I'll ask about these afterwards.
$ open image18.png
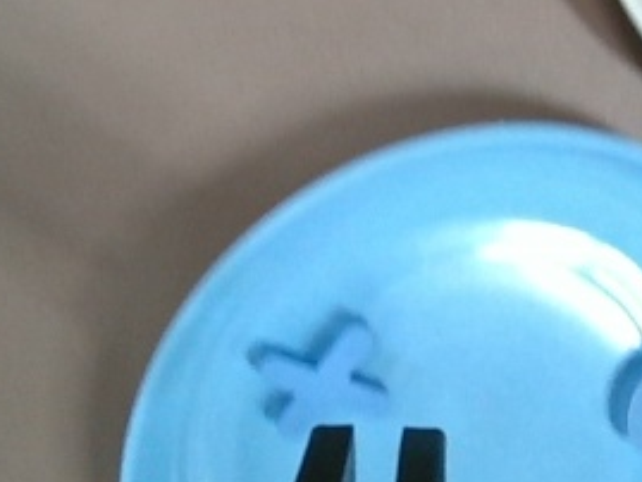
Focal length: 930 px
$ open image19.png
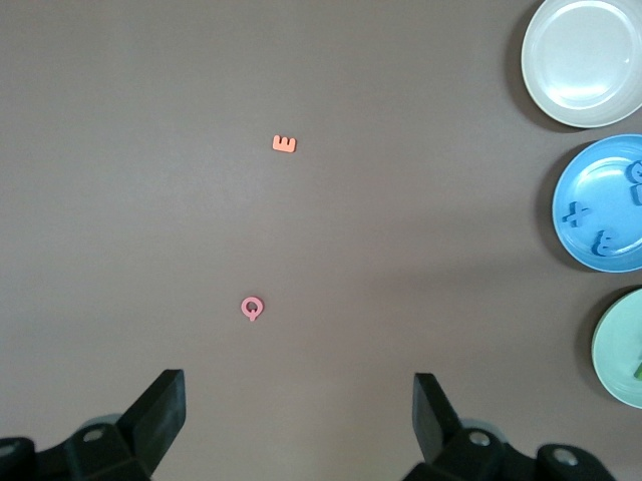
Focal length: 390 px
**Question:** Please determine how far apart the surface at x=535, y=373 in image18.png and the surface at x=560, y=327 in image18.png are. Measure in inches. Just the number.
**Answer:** 0.6

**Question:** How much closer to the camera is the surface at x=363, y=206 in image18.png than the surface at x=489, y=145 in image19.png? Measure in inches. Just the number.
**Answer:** 13.1

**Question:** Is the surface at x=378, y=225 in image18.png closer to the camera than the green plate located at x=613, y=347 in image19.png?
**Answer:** yep

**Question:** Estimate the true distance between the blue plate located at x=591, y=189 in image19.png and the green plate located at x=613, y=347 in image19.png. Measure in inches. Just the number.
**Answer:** 9.7

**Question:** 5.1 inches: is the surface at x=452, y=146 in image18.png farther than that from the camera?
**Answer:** yep

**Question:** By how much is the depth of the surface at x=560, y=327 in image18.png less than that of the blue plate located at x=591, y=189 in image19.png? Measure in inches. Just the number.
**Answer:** 12.0

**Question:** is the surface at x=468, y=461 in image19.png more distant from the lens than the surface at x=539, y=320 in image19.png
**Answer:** nope

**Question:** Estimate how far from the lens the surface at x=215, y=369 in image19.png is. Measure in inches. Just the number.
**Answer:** 24.6

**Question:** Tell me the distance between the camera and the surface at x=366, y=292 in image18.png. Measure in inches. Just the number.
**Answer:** 9.9

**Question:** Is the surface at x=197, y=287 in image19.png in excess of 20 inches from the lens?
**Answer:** yep

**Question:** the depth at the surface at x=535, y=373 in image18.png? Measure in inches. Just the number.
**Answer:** 10.5

